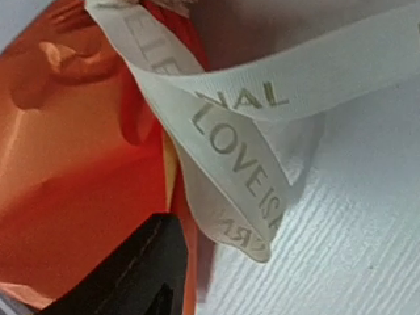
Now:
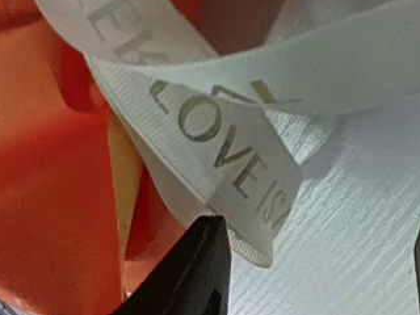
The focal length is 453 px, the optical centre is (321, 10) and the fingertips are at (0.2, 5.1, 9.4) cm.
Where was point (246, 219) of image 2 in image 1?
[252, 214]
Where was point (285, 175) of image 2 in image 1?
[273, 181]
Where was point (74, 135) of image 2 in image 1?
[128, 164]
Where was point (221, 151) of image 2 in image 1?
[237, 161]
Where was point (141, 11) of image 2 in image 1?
[181, 67]
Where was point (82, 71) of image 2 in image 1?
[136, 117]
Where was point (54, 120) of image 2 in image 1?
[114, 152]
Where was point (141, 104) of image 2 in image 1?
[185, 127]
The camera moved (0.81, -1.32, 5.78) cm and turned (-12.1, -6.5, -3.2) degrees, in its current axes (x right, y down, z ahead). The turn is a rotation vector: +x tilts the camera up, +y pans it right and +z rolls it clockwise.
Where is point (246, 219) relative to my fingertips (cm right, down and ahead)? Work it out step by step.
Same point in image 1: (252, 214)
Lens distortion: large, but it has little effect on this depth
Corrected for the turn = (252, 214) rotated by (12.1, 6.5, 3.2) degrees = (299, 103)
Parallax in y = 103 - 219 = -116 px
Pixels from centre = 103 - 10 = 93 px
Depth = (focal length × move down - pixels from centre × move ahead) / parallax = (453 × (-1.32) - 93 × 5.78) / (-116) = (-597.96 - 537.54) / (-116) = -1135.5 / (-116) = 9.8 cm
Right of the camera ≈ -1.8 cm
Down from the camera ≈ 5.0 cm
Offset = (right, down, depth) - fingertips = (-1.8, 5.0, 9.8) - (0.2, 5.1, 9.4) = (-2.0, -0.1, 0.4) cm
Between the fingers? maybe
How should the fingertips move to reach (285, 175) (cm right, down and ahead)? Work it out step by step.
Same point in image 1: (273, 181)
Lens distortion: large, but it has little effect on this depth
Corrected for the turn = (273, 181) rotated by (12.1, 6.5, 3.2) degrees = (320, 76)
Parallax in y = 76 - 175 = -99 px
Pixels from centre = 76 - 10 = 66 px
Depth = (focal length × move down - pixels from centre × move ahead) / parallax = (453 × (-1.32) - 66 × 5.78) / (-99) = (-597.96 - 381.48) / (-99) = -979.44 / (-99) = 9.9 cm
Right of the camera ≈ -0.8 cm
Down from the camera ≈ 3.8 cm
Offset = (right, down, depth) - fingertips = (-0.8, 3.8, 9.9) - (0.2, 5.1, 9.4) = (-1.0, -1.3, 0.5) cm
Between the fingers? maybe
